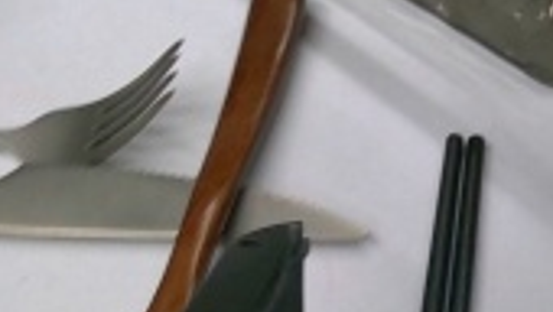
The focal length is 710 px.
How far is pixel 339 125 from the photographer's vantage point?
0.19m

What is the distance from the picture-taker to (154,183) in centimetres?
18.7

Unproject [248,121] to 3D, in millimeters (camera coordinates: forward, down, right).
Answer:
(186, -8, -6)

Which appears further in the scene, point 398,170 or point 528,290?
point 398,170

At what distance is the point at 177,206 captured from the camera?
181 millimetres

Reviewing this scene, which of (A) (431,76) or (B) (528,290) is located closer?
(B) (528,290)

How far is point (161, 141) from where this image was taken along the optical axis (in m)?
0.20

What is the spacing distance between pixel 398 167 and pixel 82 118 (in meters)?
0.09

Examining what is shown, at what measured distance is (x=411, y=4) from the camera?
208mm

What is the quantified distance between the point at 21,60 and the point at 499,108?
0.15 meters

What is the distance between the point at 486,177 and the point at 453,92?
29mm

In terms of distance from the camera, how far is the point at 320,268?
0.544 feet

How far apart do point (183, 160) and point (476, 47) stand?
0.09 meters

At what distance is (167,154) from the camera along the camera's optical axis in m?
0.20

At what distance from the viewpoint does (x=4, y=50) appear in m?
0.24

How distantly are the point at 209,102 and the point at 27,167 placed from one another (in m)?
0.05

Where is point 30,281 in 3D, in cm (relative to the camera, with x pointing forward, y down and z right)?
(18.5, 3.2, -6.0)

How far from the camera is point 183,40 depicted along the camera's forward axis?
224mm

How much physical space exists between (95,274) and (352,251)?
64mm

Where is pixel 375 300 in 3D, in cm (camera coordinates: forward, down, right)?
(15.6, 3.3, 2.3)
